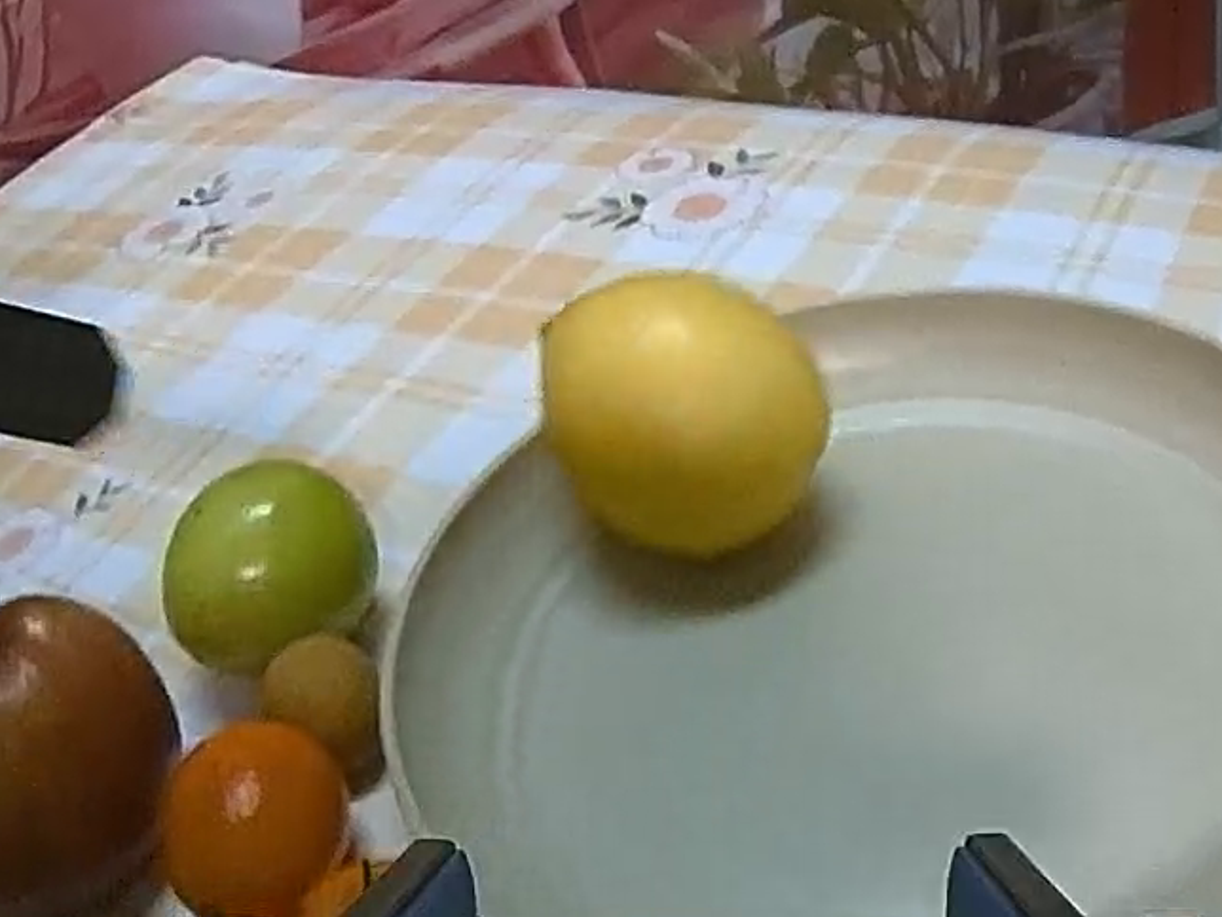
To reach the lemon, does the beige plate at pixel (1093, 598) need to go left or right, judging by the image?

left

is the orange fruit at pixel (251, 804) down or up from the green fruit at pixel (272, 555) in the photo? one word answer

down

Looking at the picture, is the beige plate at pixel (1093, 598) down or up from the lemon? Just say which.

down

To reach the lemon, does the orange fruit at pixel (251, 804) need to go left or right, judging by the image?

right

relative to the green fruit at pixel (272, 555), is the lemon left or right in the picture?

right

